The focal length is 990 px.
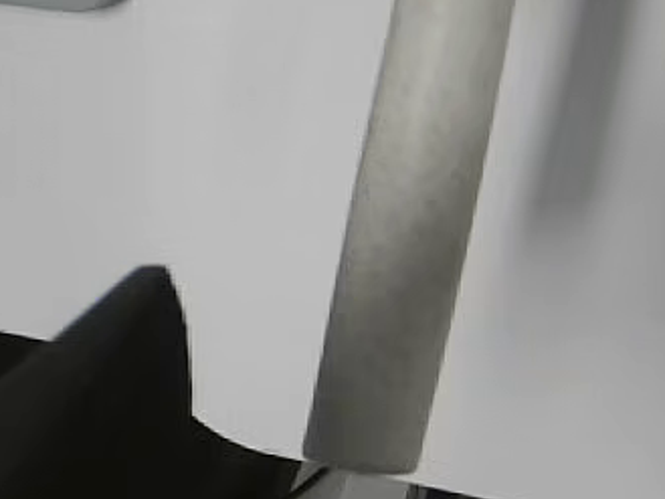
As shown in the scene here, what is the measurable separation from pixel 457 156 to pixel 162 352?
47mm

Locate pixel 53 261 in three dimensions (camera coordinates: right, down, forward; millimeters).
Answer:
(-85, 3, 321)

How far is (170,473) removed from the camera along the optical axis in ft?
0.394

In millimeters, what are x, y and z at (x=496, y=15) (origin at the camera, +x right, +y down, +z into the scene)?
(22, -32, 131)

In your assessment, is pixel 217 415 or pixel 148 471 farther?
pixel 217 415

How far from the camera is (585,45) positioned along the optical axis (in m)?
0.265

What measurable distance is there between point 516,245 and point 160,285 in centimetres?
19.3

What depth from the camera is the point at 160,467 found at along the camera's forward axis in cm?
11.7

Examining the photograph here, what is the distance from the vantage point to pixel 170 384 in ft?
0.388

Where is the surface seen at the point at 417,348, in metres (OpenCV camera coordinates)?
(0.012, 0.014, 0.146)

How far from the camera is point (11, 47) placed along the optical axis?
295mm

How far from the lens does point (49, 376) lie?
0.096 m

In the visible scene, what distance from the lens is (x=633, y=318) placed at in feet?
0.968

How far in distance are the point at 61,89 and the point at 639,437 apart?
0.204m

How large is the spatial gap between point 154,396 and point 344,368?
0.134 ft

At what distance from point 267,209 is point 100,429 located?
20.4 centimetres

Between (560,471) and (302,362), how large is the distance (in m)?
0.089

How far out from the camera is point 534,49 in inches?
10.54

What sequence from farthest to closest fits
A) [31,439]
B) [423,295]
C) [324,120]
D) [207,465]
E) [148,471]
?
[207,465] → [324,120] → [423,295] → [148,471] → [31,439]

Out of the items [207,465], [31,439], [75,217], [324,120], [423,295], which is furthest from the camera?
[207,465]

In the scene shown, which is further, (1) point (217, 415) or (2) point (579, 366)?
(1) point (217, 415)

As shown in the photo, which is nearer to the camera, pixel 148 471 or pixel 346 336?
pixel 148 471

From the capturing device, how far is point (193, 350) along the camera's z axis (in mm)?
325
